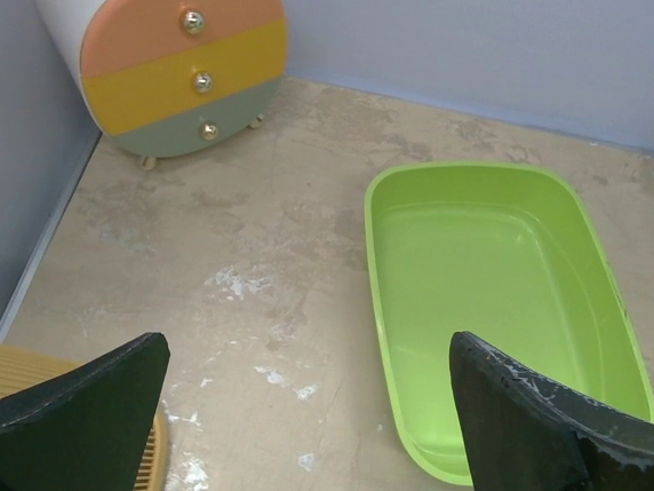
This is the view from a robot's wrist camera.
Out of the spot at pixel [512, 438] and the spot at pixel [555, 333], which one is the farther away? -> spot at pixel [555, 333]
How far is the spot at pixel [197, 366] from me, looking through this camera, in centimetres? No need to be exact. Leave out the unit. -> 53
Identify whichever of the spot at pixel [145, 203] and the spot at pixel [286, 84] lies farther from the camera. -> spot at pixel [286, 84]
